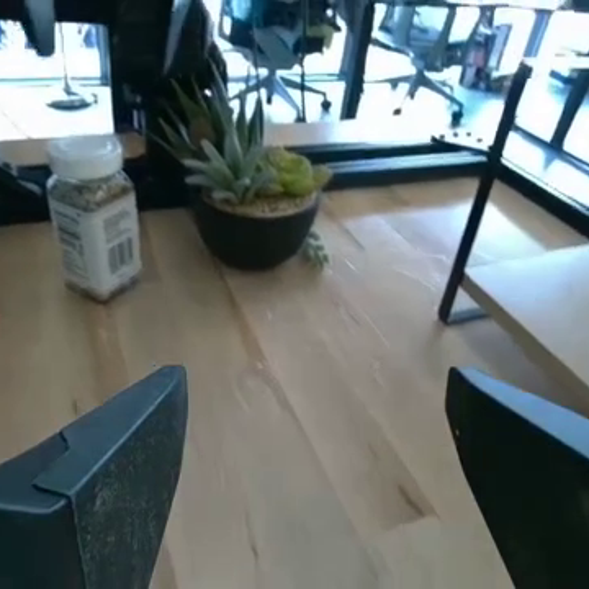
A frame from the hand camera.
<question>Sweeping a vertical line from the image's left edge toward its right, would it reach the potted plant seen at (x=257, y=185) before the jar seen at (x=90, y=193)?</question>
<answer>no</answer>
<question>Copying the photo's arrangement of the potted plant seen at (x=257, y=185) and the jar seen at (x=90, y=193) onto a shelf, which side would the potted plant seen at (x=257, y=185) occupy, left or right?</question>
<answer>right</answer>
<question>Pushing it toward the image centre, which direction does the white lid seen at (x=87, y=154) go: right or left?</question>
<answer>right</answer>
